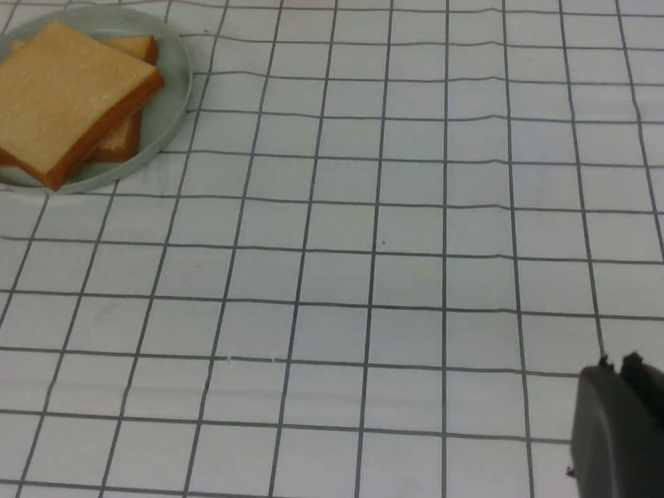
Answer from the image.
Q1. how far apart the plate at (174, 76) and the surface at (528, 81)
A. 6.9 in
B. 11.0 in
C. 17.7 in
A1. B

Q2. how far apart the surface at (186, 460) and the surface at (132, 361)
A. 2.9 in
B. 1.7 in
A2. A

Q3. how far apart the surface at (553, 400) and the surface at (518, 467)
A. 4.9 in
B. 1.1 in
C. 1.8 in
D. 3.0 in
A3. C

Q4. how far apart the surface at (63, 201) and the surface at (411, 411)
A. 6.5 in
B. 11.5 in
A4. B

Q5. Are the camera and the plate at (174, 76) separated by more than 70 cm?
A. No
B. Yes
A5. A

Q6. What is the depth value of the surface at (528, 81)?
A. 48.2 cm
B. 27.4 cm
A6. A

